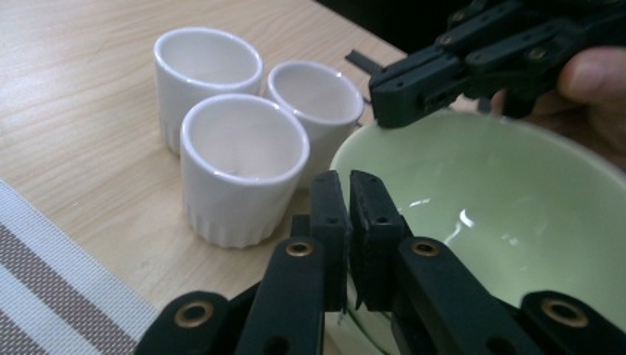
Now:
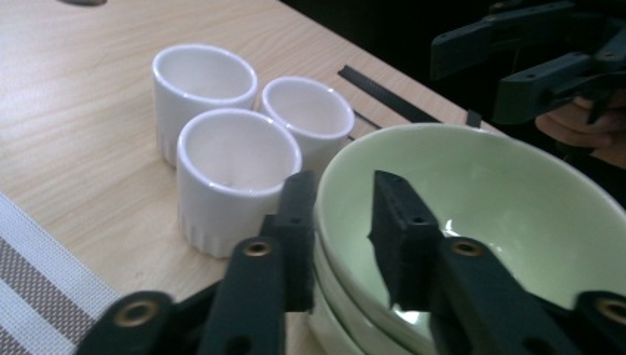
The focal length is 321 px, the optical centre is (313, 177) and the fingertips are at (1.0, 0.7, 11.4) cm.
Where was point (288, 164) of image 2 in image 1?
[296, 151]
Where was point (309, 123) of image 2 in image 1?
[316, 109]
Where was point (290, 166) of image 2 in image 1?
[297, 153]
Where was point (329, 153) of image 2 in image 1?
[338, 139]
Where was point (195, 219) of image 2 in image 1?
[201, 209]
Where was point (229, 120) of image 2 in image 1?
[234, 106]
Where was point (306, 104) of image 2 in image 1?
[313, 89]
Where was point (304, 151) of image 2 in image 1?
[312, 137]
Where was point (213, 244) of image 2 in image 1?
[219, 234]
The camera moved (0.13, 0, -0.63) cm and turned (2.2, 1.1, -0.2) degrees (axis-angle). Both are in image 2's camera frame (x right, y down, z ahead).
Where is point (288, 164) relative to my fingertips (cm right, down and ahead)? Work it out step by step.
Match in image 1: (296, 151)
Lens distortion: small
Without the rotation = (296, 151) rotated by (-2.2, -1.1, 0.2) degrees = (290, 163)
Shift in x = 290 - 288 = 2 px, too small to triangulate
Depth: about 17.7 cm
Right of the camera = (x - centre x) * depth / focal length = (288 - 313) * 17.7 / 321 = -1.4 cm
Down from the camera = (y - centre y) * depth / focal length = (164 - 177) * 17.7 / 321 = -0.7 cm
Offset = (right, down, depth) - fingertips = (-1.4, -0.7, 17.7) - (1.0, 0.7, 11.4) = (-2.4, -1.4, 6.3) cm
Is that point where the fingertips would close? no
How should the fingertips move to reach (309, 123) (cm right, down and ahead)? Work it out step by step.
Match in image 1: (316, 109)
Lens distortion: small
Without the rotation = (316, 109) rotated by (-2.2, -1.1, 0.2) degrees = (310, 122)
Shift in x = 310 - 309 = 1 px, too small to triangulate
Depth: about 23.8 cm
Right of the camera = (x - centre x) * depth / focal length = (309 - 313) * 23.8 / 321 = -0.3 cm
Down from the camera = (y - centre y) * depth / focal length = (123 - 177) * 23.8 / 321 = -4.0 cm
Offset = (right, down, depth) - fingertips = (-0.3, -4.0, 23.8) - (1.0, 0.7, 11.4) = (-1.3, -4.7, 12.4) cm
Is that point where the fingertips would close? no
